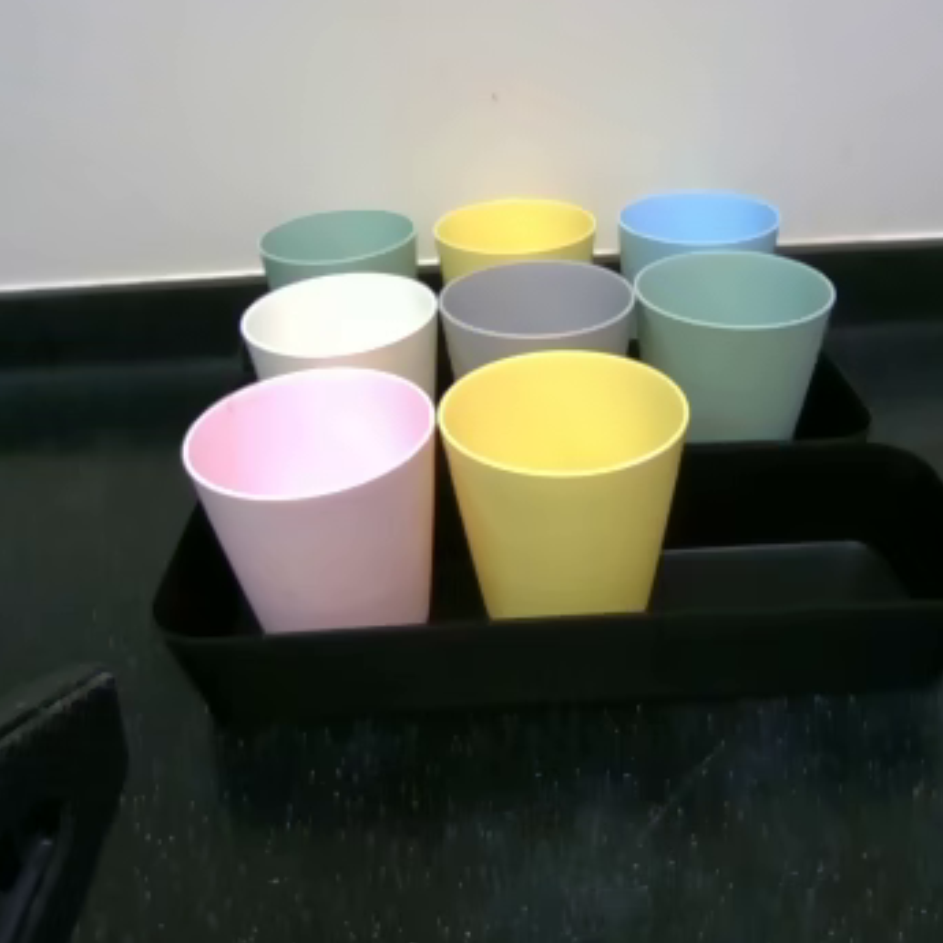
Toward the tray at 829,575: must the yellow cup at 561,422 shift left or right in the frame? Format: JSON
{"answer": "right"}
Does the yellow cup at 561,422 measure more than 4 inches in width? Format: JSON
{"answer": false}
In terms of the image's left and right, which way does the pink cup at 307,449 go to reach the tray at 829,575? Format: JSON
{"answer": "right"}
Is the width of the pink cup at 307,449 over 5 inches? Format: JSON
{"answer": false}
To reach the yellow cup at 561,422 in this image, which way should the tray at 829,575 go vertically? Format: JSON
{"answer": "up"}
